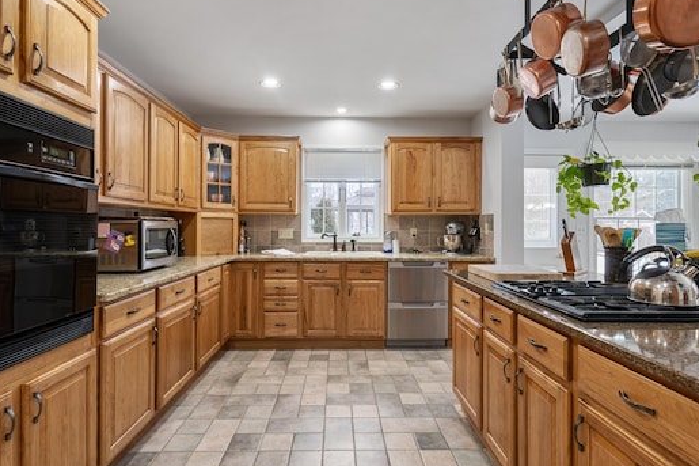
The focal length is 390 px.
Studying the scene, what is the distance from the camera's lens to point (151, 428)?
228 cm

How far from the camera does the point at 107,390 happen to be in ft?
5.70

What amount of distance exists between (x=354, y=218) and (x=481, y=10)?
2.71m

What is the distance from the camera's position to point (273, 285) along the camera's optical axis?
379 cm

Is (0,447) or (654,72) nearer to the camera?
(0,447)

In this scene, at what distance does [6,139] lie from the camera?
46.5 inches

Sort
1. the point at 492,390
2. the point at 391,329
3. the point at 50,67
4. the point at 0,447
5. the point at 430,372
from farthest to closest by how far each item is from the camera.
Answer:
1. the point at 391,329
2. the point at 430,372
3. the point at 492,390
4. the point at 50,67
5. the point at 0,447

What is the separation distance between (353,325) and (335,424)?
4.83ft

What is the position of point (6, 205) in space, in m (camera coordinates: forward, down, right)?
(1.17, -0.08, -1.06)

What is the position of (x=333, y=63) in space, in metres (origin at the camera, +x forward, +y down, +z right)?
(2.95, -1.29, -0.13)

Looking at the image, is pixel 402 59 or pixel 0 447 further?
pixel 402 59

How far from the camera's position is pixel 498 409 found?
1.81 m

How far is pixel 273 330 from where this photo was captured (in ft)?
12.4

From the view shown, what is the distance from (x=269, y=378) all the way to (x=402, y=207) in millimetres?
2172

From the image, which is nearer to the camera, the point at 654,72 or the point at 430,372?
the point at 654,72

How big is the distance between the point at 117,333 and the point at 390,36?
7.62ft

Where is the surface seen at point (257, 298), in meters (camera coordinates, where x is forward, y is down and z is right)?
(3.78, 0.63, -0.90)

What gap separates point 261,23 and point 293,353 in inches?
110

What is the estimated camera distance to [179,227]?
12.3ft

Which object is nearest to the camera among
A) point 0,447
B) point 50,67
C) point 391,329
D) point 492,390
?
point 0,447

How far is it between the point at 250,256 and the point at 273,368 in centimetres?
113

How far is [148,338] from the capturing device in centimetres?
213

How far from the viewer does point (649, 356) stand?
3.03 feet
